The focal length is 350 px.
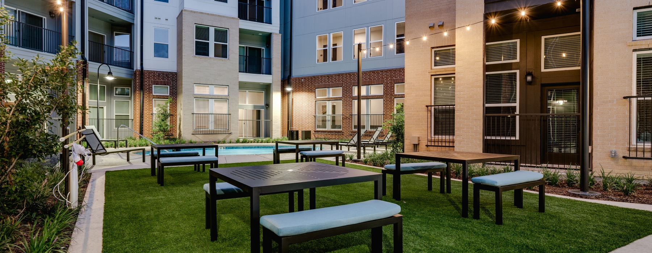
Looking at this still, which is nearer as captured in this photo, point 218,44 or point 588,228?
point 588,228

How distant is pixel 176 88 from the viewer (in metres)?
18.1

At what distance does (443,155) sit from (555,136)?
539 cm

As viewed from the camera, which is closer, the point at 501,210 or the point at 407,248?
the point at 407,248

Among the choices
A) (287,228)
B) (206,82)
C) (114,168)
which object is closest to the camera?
(287,228)

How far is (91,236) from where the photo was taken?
10.7 ft

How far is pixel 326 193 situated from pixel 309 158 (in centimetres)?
244

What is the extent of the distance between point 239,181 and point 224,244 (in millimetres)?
841

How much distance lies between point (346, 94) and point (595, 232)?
51.0ft

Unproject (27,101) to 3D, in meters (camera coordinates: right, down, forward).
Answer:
(-3.40, -0.29, 3.98)

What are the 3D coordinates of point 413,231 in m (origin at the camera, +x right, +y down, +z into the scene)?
(0.86, 1.03, 3.43)

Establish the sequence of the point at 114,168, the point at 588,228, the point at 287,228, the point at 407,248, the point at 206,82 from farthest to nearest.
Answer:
the point at 206,82
the point at 114,168
the point at 588,228
the point at 407,248
the point at 287,228

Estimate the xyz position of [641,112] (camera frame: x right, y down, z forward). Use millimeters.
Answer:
(6026, -259, 6656)

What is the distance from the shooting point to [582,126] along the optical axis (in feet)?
17.6

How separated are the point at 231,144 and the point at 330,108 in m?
5.76

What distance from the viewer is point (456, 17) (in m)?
8.30

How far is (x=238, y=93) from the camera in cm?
1884

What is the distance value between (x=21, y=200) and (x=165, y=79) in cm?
1559

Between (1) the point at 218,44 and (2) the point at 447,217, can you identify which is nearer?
(2) the point at 447,217

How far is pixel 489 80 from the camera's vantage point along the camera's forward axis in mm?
9078

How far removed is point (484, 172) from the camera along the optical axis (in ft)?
22.4

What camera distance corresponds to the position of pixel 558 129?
27.2ft

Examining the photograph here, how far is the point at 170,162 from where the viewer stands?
18.8 feet
